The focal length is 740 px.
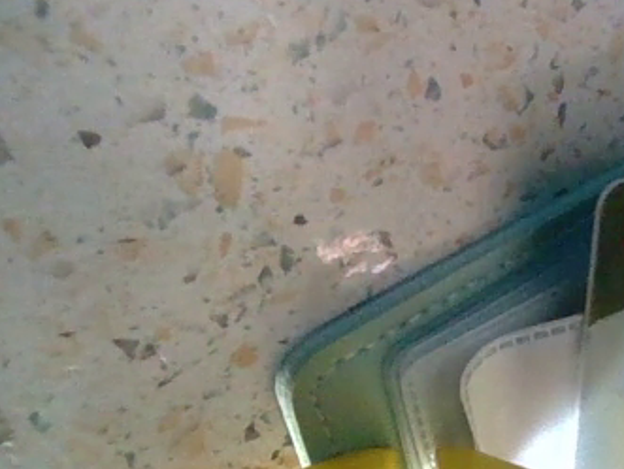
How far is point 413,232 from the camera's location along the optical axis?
8.5cm

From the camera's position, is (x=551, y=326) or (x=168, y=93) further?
(x=551, y=326)

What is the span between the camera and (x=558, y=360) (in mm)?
94

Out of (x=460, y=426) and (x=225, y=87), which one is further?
(x=460, y=426)

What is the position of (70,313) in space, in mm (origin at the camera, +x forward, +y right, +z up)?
(69, -22, -7)

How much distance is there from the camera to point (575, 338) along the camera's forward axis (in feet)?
0.308

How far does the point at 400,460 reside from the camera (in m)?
0.090

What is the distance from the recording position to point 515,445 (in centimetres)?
9.5

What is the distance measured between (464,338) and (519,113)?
0.092 feet

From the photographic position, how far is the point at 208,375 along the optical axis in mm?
78

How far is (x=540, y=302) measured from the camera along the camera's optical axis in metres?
0.093

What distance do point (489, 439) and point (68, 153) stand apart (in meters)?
0.062

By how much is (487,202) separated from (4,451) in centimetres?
5.8

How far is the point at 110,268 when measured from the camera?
7.0cm

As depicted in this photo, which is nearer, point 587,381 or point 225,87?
point 225,87

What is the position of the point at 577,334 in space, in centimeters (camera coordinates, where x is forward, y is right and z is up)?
(9.4, 3.5, -1.3)

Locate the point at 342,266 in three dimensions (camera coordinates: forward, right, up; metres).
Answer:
(0.082, 0.003, -0.004)

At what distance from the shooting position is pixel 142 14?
63 millimetres

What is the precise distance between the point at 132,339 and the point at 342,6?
38 millimetres
